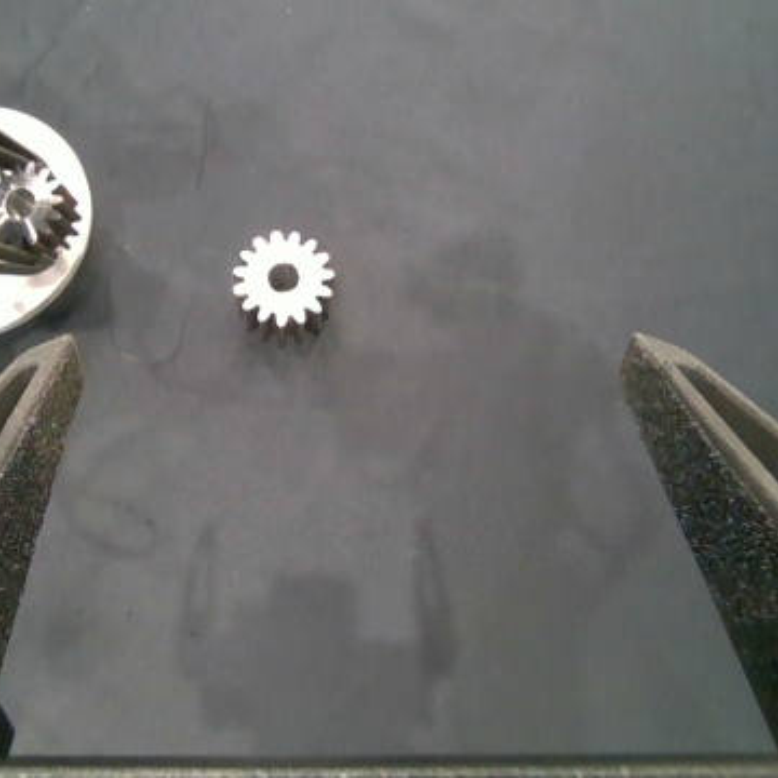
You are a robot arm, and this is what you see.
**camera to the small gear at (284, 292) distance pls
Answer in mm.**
The camera is 344 mm from the small gear at (284, 292).

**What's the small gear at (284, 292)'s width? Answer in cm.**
About 4.7 cm across.

